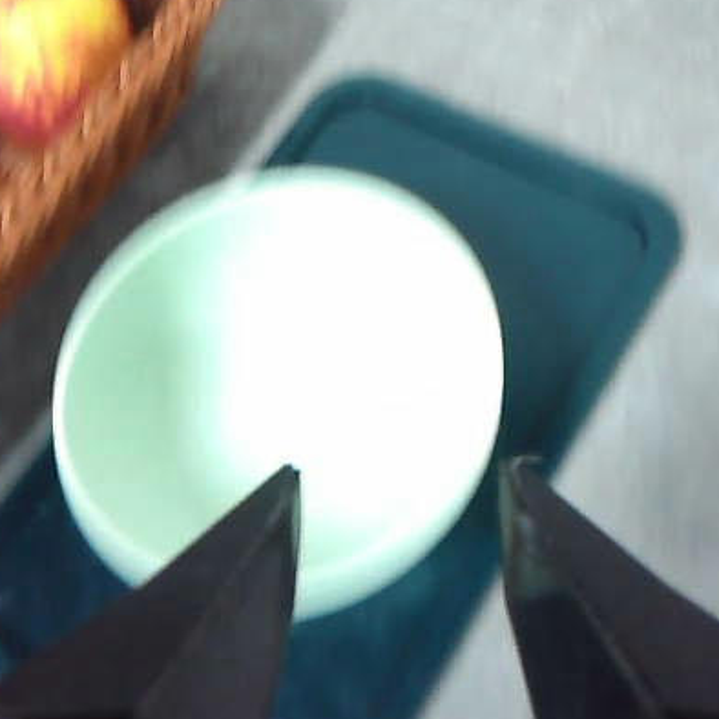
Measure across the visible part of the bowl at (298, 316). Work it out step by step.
Physical size: about 13.0 cm
Edges: (62, 341), (494, 428)
Size in the image = sqrt((494 - 62)^2 + (428 - 341)^2) = 441 px
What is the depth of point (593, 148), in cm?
32.5
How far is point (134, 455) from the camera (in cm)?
25.3
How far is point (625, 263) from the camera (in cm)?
30.0
